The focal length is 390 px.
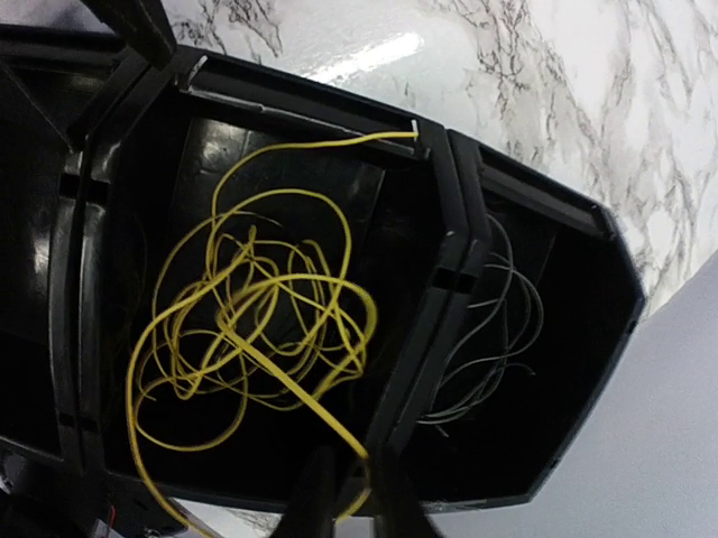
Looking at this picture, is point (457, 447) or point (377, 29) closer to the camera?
point (377, 29)

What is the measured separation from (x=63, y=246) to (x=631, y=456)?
1.259 ft

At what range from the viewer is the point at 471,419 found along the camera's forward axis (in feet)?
0.792

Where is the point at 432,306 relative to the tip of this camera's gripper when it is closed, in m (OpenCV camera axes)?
(0.027, -0.038, 0.034)

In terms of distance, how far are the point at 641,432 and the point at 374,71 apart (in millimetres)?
344

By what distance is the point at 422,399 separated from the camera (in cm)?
14.0

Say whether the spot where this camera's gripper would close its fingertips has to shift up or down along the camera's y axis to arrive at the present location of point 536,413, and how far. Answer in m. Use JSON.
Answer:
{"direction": "down", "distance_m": 0.035}

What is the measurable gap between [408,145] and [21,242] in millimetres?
204

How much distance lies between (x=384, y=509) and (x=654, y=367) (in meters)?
0.366

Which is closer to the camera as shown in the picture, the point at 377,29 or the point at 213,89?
the point at 213,89

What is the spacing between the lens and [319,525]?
0.061 m

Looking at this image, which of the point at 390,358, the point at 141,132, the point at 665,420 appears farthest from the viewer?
the point at 665,420

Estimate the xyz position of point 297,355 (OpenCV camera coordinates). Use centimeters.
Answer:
(-2.6, 4.6, 19.2)

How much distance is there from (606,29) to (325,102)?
0.212 metres

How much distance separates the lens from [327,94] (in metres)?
0.142

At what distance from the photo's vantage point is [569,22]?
0.182 meters

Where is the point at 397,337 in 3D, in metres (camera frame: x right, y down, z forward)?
(0.017, 0.026, 0.136)

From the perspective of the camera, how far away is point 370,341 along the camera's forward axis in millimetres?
156

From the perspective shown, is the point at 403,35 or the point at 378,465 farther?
the point at 403,35

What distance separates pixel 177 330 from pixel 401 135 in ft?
0.454

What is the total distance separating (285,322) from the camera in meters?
0.196

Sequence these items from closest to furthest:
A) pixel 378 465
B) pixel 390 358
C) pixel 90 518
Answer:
pixel 378 465
pixel 390 358
pixel 90 518

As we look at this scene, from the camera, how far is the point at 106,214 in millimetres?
97

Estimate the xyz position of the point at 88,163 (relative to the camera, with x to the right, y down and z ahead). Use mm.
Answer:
(-75, -30, 91)

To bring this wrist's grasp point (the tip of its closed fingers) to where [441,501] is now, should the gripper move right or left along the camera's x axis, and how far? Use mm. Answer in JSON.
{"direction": "right", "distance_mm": 46}

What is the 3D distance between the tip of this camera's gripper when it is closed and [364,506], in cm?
8.3

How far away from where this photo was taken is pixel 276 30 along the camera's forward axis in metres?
0.158
